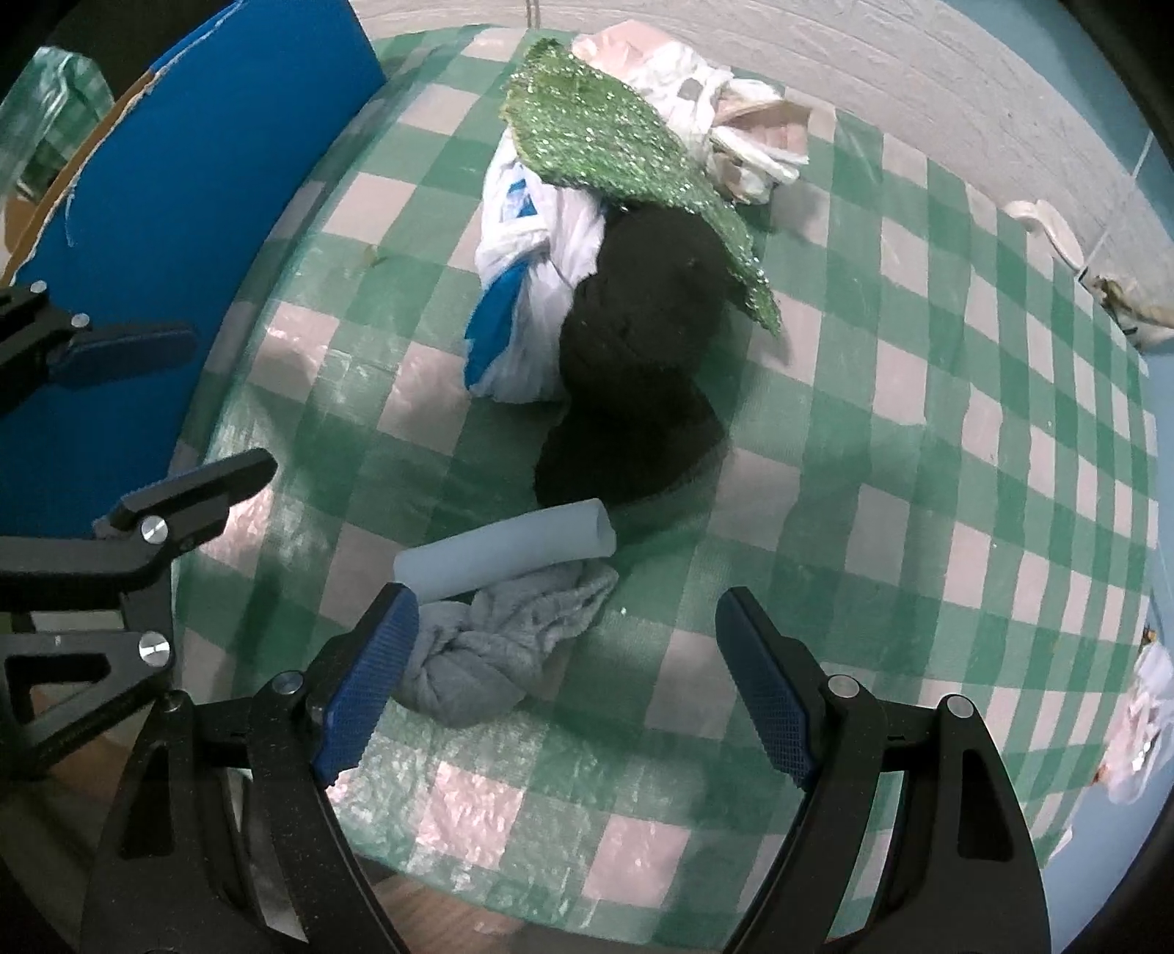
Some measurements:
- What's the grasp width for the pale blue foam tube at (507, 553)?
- around 1.7cm
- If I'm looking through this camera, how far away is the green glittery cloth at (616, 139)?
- around 9.9cm
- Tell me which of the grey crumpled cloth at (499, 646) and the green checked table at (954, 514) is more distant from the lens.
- the green checked table
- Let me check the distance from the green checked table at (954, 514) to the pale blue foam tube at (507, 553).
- around 18.8cm
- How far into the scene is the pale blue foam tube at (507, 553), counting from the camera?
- around 13.0cm
